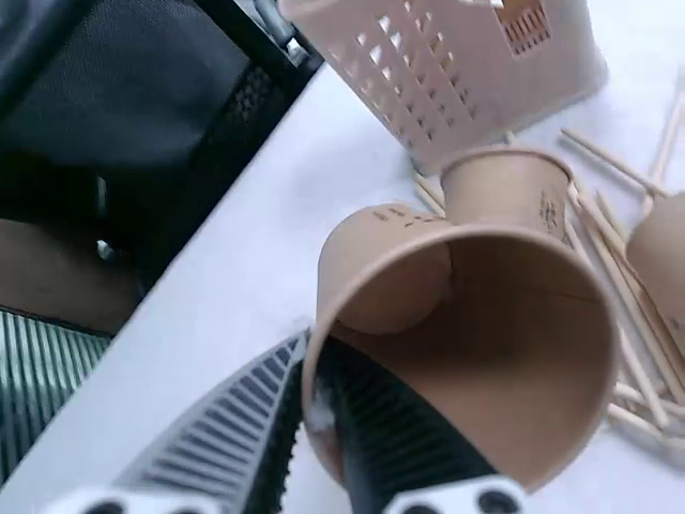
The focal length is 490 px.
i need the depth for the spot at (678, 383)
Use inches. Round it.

9 in

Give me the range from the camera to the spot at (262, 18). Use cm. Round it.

69 cm

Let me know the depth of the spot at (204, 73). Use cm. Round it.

67 cm

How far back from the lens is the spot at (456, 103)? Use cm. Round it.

30 cm

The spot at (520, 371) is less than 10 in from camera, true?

yep

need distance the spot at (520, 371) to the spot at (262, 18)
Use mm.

662 mm

